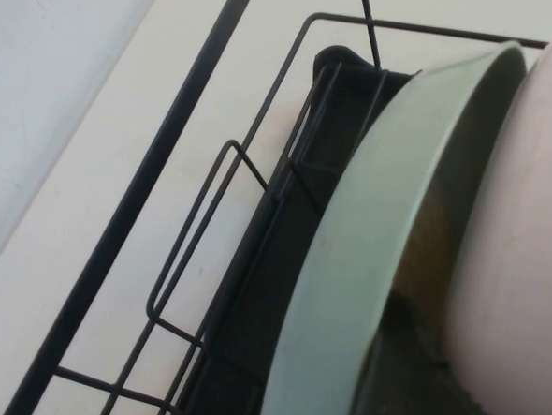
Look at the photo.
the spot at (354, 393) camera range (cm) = 8.9
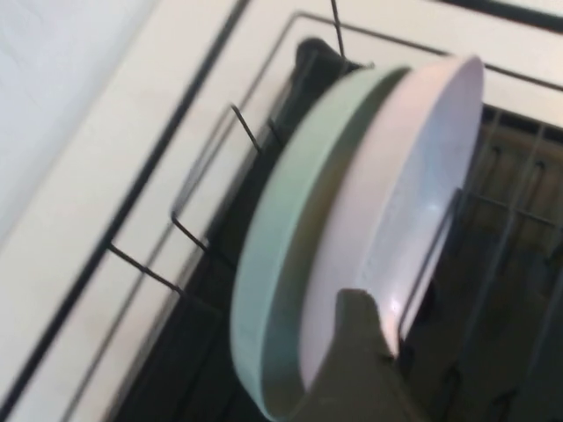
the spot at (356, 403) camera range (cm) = 7.9
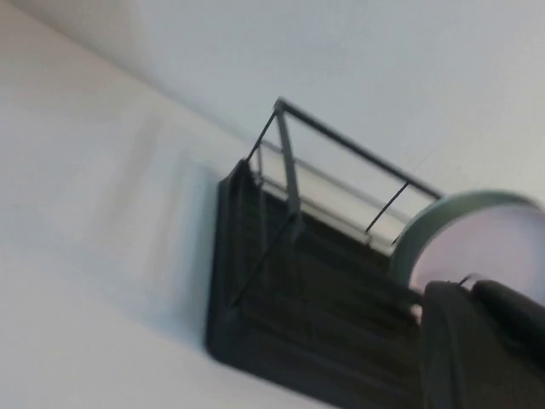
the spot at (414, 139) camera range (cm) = 78.5
